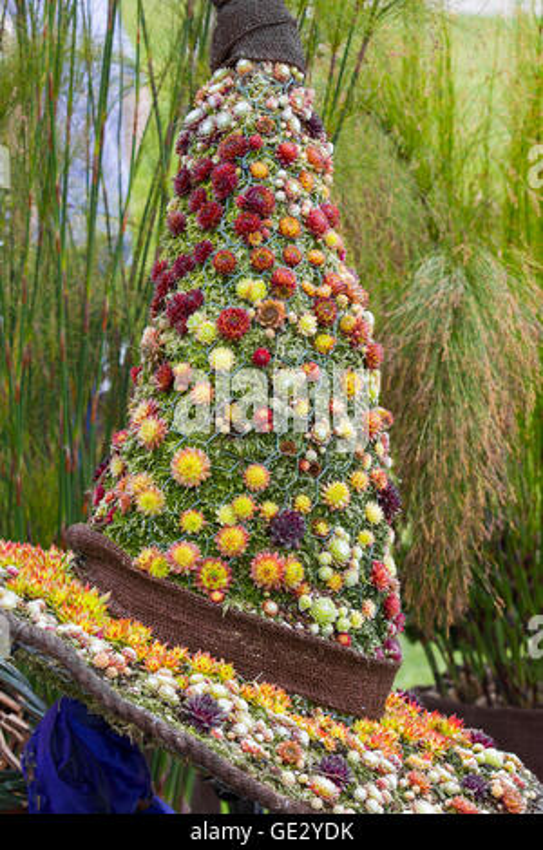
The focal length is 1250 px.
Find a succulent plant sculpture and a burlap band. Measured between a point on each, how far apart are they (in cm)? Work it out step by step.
Succulent plant sculpture: pixel (266, 342), depth ≈ 147.1 cm
Burlap band: pixel (234, 633), depth ≈ 140.4 cm
Difference across the image ≈ 33.4 cm
Depth difference = 147.1 − 140.4 = 6.7 cm
Total distance = √(difference across the image² + depth difference²) = √(33.4² + 6.7²) = 34.1 cm
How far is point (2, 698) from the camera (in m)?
1.761
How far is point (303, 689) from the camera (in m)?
1.419
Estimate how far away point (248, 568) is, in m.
1.422
